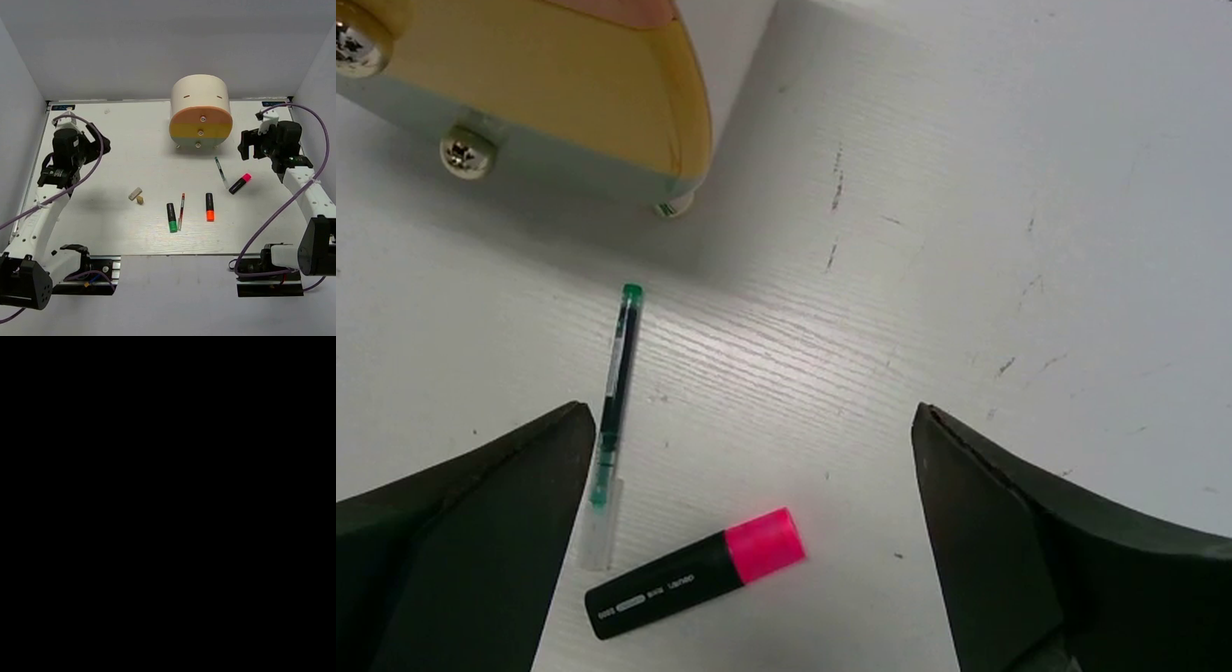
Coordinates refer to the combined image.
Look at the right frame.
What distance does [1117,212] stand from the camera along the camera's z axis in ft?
1.076

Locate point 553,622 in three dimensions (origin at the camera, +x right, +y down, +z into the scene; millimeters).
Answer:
(-111, 138, 282)

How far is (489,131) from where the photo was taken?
0.249m

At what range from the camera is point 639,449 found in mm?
298

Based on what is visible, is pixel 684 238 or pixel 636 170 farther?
pixel 684 238

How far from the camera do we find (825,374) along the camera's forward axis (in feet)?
1.007

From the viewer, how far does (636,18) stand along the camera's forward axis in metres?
0.149

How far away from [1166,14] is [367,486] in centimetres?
50.9

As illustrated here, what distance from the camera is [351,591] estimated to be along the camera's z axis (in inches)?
2.54

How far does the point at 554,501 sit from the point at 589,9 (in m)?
0.120

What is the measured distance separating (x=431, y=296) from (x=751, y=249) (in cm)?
17.1

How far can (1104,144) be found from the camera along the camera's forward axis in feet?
1.102

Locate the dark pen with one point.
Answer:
(613, 418)

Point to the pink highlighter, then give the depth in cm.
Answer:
(694, 575), 27.4 cm

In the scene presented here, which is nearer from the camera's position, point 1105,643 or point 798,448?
point 1105,643

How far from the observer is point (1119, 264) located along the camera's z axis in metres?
0.322

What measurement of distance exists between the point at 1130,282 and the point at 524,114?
30.3cm

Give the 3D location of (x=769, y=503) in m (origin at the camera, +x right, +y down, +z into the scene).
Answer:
(-0.008, 0.083, 0.294)
